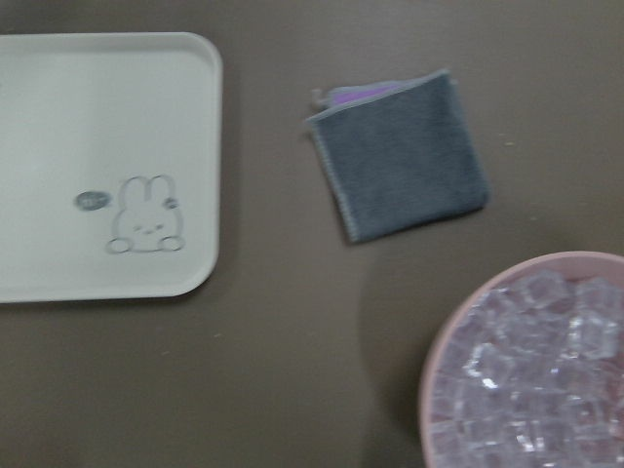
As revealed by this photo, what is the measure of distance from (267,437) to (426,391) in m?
0.139

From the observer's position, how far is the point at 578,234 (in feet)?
1.262

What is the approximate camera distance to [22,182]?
0.365 meters

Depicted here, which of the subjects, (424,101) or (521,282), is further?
(424,101)

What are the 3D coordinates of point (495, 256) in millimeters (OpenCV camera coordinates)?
(154, 21, 380)

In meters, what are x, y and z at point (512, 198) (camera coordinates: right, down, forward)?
(0.172, -0.029, 0.389)

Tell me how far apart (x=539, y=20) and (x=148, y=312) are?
1.412 ft

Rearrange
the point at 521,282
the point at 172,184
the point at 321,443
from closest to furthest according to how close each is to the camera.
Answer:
1. the point at 521,282
2. the point at 321,443
3. the point at 172,184

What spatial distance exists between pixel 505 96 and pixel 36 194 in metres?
0.408

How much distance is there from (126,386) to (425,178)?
11.46 inches

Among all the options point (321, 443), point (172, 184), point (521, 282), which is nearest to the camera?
point (521, 282)

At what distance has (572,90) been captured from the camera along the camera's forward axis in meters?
0.406

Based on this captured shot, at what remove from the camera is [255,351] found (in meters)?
0.356

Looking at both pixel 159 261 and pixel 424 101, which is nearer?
pixel 159 261

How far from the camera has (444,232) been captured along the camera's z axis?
38.1 centimetres

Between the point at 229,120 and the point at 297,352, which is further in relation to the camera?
the point at 229,120

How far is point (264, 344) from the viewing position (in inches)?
14.07

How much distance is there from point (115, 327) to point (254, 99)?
217 millimetres

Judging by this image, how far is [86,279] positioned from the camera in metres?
0.356

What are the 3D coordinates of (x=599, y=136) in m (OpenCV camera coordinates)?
(0.254, -0.086, 0.399)

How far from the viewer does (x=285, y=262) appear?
366mm

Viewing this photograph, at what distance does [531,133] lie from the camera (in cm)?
39.9

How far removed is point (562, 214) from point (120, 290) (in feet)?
1.217
